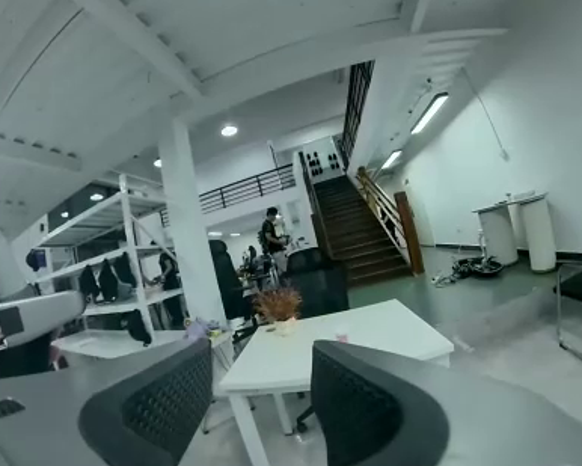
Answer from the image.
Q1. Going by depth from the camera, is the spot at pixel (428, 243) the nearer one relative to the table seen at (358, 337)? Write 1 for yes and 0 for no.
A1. 0

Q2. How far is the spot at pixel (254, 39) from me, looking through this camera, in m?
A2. 1.465 m

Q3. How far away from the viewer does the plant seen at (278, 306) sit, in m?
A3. 1.019 m

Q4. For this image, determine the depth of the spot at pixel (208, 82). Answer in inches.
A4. 68.1 in

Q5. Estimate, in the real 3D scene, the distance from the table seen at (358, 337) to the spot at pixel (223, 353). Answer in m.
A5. 1.280 m

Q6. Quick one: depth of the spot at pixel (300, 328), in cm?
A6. 112.7 cm

